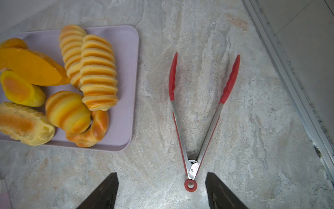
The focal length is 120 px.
What distance separates the fake bread at pixel (90,72) from pixel (114,73)? No need to be exact. Write numbers in words.
Four centimetres
What's the range from the camera to the fake bread at pixel (90,72)? No need to be exact. Write numbers in words.
Twenty-two centimetres
Quick one: depth of the lilac tray at pixel (124,91)? No need to be exact. Write numbers in words.
Twenty-seven centimetres
